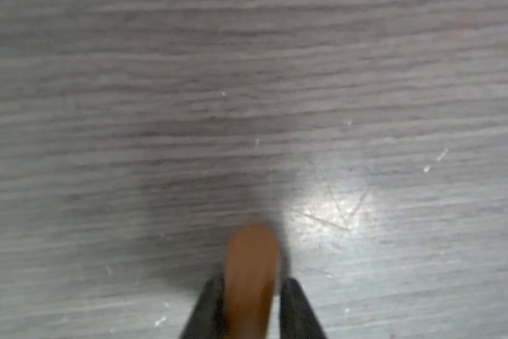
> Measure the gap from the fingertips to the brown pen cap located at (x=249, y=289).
0.5 inches
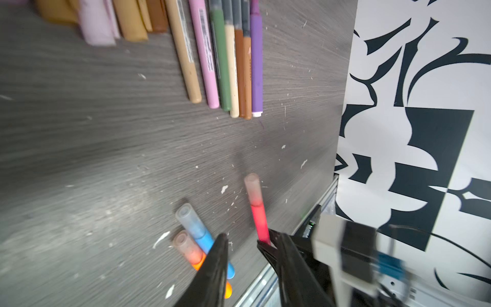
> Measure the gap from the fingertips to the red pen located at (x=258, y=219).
4.8 inches
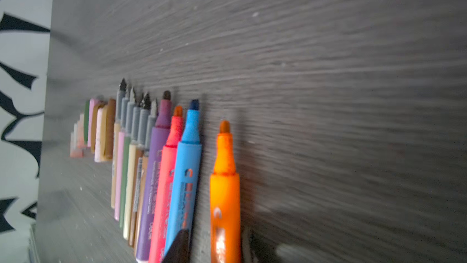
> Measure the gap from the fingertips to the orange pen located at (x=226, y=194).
0.9 inches
